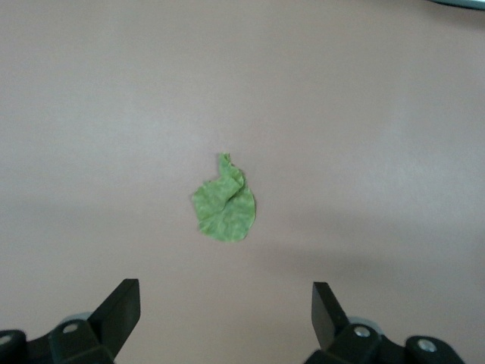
**In the real world, how wide is the green leaf at column 224, row 205?**
10.6cm

**Estimate the camera's range to the green leaf at column 224, row 205.**
50.5cm

